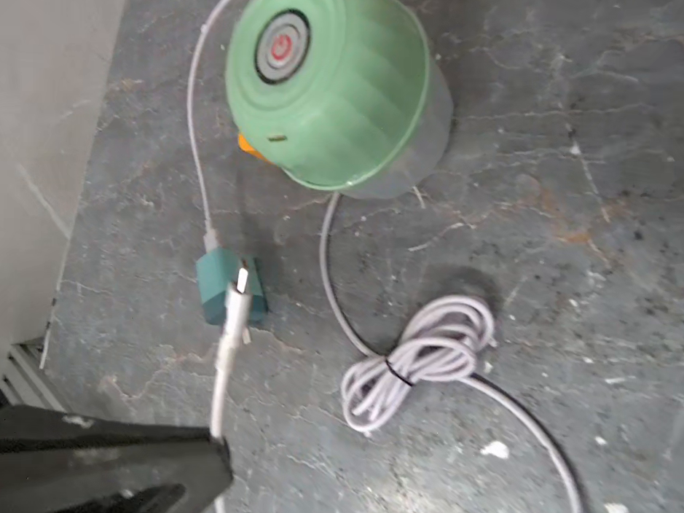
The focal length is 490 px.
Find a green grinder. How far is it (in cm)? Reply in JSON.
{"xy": [336, 84], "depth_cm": 19.1}
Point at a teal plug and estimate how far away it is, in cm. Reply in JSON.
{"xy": [220, 263], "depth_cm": 33.5}
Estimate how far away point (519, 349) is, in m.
0.244
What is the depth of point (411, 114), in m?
0.220
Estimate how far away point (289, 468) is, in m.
0.331
